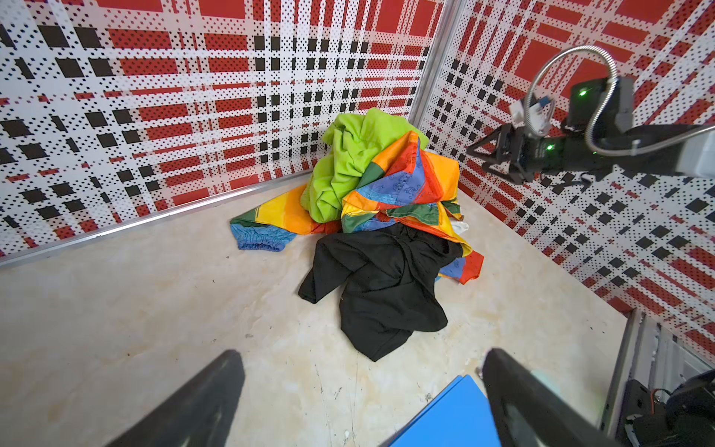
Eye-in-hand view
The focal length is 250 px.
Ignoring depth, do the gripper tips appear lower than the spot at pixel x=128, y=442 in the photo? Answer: No.
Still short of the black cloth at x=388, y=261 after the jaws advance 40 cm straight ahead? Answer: No
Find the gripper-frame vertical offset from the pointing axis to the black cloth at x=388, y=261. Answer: The gripper should go 16.0 cm down.
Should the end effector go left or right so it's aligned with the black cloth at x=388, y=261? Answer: I'm going with right.
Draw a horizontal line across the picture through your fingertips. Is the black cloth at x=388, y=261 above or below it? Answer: In the picture, the black cloth at x=388, y=261 is above the fingertips.
